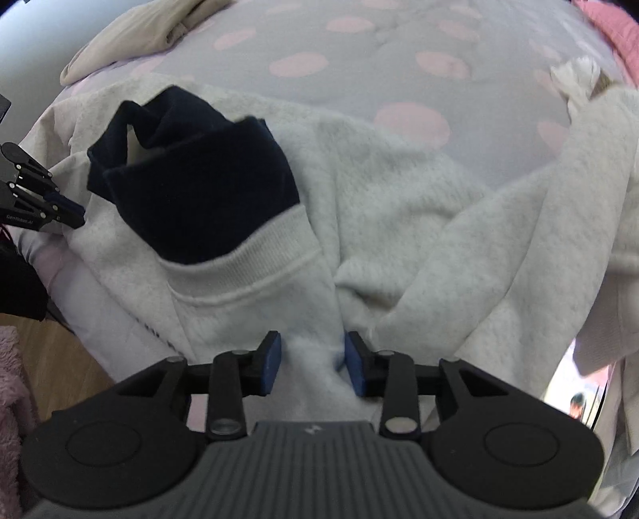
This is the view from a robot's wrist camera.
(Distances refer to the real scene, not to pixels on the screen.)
The point at (332, 136) lies at a distance from the point at (304, 25) of about 32.2cm.
As far as I can tell, the point at (197, 40) is 40.2cm from the camera.
When the point at (401, 158) and the point at (311, 492) are compared by distance to the camera, the closer is the point at (311, 492).
Measured in 3D, the distance from the point at (311, 492) to the point at (197, 40) is 62.5cm.
Relative to the camera, the point at (374, 40) sits at a depth of 31.9cm.
A straight line from the point at (401, 158) to the point at (491, 42) would be 36.7cm long.
Between the point at (332, 136) and the point at (304, 25), the one that lies farther from the camera is the point at (304, 25).
